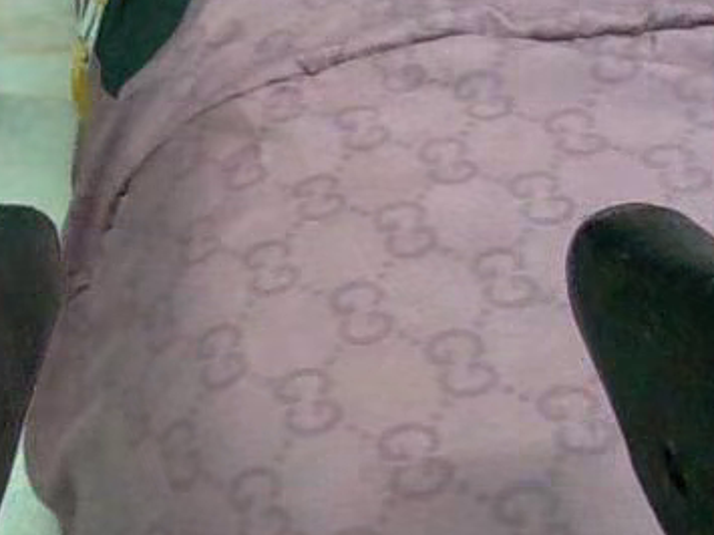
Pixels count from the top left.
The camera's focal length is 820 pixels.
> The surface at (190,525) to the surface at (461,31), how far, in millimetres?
149 millimetres
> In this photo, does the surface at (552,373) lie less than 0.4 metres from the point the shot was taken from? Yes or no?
yes
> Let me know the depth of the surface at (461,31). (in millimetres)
231 millimetres
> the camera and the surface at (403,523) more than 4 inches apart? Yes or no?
yes
